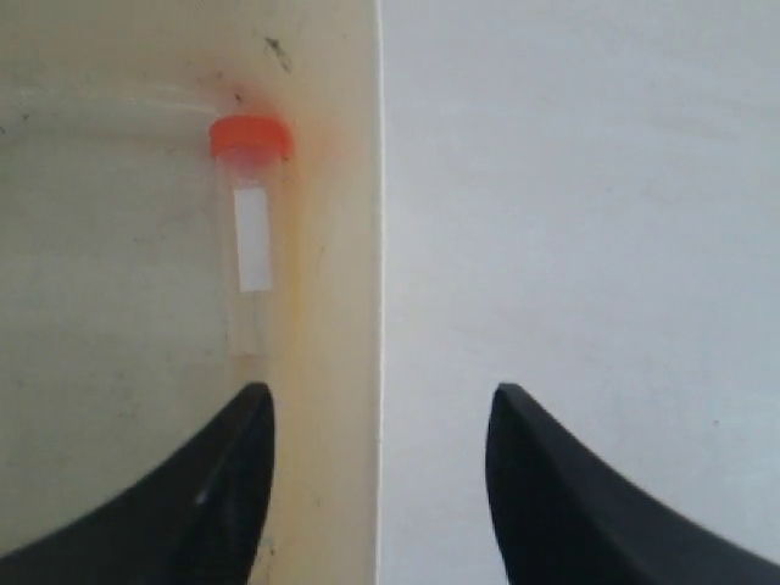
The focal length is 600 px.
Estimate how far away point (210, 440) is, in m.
0.091
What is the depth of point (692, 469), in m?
0.319
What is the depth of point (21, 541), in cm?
25.1
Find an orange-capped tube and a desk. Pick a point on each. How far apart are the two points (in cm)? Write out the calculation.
Orange-capped tube: pixel (249, 230), depth ≈ 28.9 cm
Desk: pixel (584, 244), depth ≈ 33.0 cm
Difference in the image plane ≈ 17.4 cm
Depth difference = 33.0 - 28.9 = 4.1 cm
Straight-line distance = √(difference in the image plane² + depth difference²) = √(17.4² + 4.1²) = 17.9 cm
